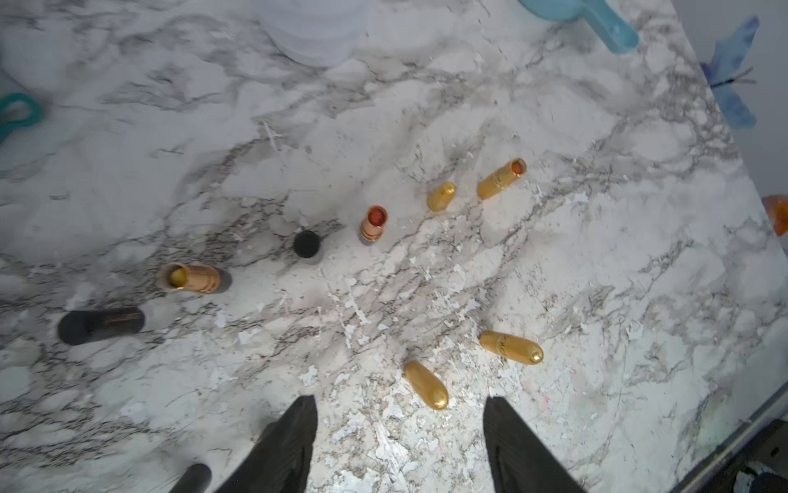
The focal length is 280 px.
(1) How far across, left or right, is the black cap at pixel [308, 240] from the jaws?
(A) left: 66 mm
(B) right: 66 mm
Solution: A
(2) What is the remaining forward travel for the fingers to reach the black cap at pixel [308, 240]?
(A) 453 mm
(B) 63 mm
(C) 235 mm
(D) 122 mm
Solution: D
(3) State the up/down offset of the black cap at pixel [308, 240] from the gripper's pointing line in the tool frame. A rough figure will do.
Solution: up: 3 mm
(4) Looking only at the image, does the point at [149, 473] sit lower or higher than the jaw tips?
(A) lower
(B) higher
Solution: A
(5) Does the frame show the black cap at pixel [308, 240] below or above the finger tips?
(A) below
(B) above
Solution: B
